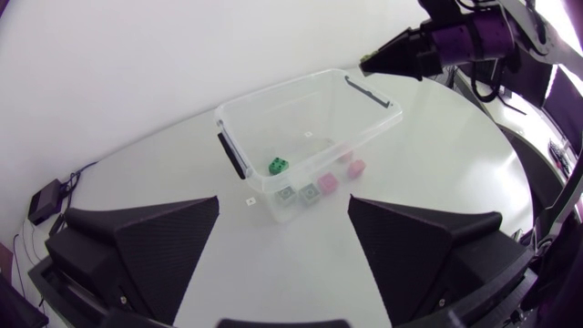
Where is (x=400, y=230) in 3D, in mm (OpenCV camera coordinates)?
(42, 29, 61)

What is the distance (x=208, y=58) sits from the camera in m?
0.546

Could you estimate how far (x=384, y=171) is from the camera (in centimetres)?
43.8

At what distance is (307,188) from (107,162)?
638 mm

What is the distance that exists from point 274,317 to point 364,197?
290 mm

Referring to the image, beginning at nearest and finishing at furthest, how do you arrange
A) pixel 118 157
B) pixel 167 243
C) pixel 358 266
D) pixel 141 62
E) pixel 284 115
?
pixel 167 243
pixel 358 266
pixel 284 115
pixel 141 62
pixel 118 157

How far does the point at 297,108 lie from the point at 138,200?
43.7 centimetres

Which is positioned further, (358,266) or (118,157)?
(118,157)

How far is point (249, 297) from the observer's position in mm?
273

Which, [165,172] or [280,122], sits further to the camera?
[165,172]

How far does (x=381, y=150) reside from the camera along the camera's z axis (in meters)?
0.483

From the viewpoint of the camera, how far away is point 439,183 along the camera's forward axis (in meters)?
0.396

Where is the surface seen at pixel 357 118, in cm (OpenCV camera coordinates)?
(16.0, -6.4, 42.1)

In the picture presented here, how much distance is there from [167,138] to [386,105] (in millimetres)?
590

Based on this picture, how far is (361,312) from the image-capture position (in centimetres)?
24.0

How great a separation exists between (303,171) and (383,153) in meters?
0.326

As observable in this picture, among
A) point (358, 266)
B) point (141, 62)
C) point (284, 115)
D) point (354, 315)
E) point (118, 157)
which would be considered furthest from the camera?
point (118, 157)

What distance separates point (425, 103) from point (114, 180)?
1.079 metres

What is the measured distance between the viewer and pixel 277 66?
678mm

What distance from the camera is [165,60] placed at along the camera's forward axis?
480 millimetres

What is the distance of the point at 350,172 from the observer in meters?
0.418

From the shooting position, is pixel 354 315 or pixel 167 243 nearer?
pixel 167 243

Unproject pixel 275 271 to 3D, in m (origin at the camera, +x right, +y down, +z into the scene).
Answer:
(-0.013, 0.207, 0.306)
